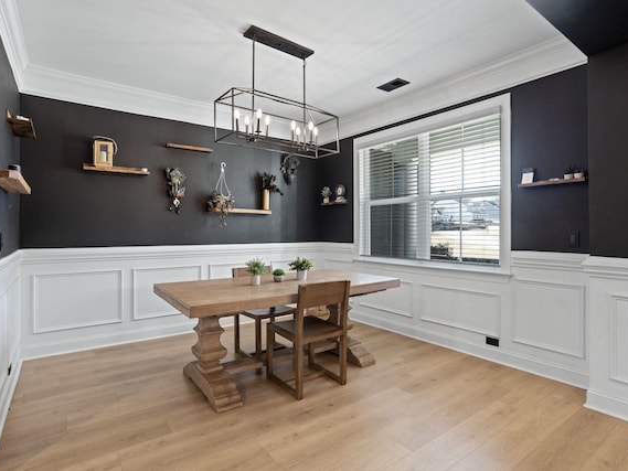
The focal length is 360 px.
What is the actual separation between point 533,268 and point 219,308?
259 cm

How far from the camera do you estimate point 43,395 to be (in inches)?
101

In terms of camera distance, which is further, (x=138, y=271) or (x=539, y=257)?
(x=138, y=271)

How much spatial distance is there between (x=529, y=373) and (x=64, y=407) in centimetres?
356

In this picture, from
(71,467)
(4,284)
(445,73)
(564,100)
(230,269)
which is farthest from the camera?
(230,269)

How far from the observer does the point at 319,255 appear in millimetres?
5276

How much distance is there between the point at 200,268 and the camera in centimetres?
423

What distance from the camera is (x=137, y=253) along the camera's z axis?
381 cm

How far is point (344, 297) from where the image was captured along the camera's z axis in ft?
8.95

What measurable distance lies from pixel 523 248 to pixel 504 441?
5.44 ft

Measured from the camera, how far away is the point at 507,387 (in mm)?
2758

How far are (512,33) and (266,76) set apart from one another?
2.08 metres

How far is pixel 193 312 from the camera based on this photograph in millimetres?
2172

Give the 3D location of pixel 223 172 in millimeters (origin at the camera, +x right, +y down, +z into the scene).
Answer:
(-1131, -783, 4414)

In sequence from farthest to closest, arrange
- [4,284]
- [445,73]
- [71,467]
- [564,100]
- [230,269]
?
[230,269]
[445,73]
[564,100]
[4,284]
[71,467]

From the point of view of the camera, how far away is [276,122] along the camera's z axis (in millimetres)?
4810

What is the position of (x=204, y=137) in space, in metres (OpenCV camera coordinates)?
(-1.33, -1.19, 4.29)

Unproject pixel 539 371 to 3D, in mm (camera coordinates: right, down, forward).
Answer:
(1869, 1129, 3005)

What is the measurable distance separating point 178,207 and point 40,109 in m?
1.54

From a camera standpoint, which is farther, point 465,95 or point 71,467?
point 465,95

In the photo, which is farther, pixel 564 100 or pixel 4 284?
pixel 564 100

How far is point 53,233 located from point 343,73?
319 cm

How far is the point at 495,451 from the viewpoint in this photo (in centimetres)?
197
